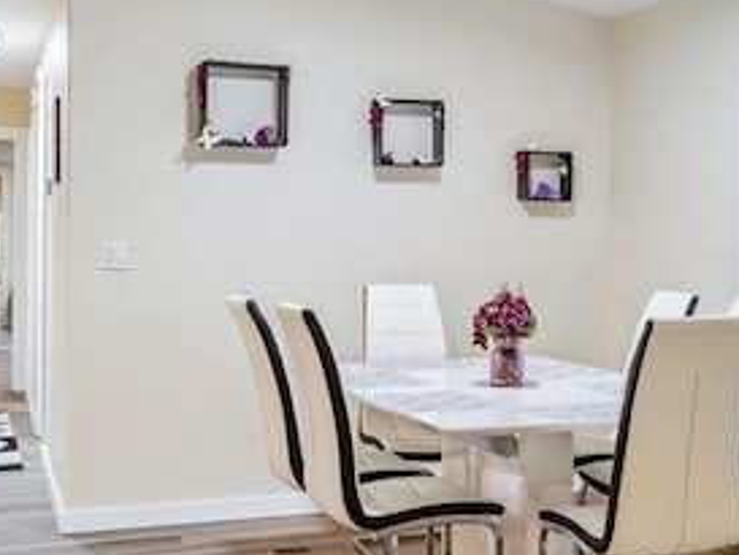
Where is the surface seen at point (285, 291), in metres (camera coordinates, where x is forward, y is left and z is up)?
(5.28, 0.36, -0.06)

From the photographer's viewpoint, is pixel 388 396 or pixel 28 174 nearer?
pixel 388 396

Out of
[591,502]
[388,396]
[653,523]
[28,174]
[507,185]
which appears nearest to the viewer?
[653,523]

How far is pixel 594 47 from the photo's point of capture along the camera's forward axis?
573 cm

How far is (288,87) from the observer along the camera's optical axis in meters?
5.21

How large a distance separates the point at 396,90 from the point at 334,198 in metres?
0.58

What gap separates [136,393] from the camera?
16.7ft

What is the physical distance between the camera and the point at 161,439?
514 cm

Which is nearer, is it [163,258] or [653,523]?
[653,523]

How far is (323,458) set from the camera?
3.41 m

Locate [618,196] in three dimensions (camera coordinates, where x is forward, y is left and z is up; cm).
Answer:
(568, -122, 40)

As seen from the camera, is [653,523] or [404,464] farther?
[404,464]

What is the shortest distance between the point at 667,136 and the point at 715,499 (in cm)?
256

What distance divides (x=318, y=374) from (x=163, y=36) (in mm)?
2313

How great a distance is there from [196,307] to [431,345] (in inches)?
40.1

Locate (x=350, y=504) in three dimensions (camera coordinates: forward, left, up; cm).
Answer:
(328, 5, -62)

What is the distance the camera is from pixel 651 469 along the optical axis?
2.94m

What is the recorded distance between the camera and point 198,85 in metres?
5.08

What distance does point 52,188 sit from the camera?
19.5 ft

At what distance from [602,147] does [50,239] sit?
2839mm

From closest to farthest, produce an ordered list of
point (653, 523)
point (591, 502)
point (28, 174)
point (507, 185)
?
point (653, 523) → point (591, 502) → point (507, 185) → point (28, 174)

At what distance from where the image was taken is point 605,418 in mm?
3207

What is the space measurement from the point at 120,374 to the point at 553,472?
2219mm
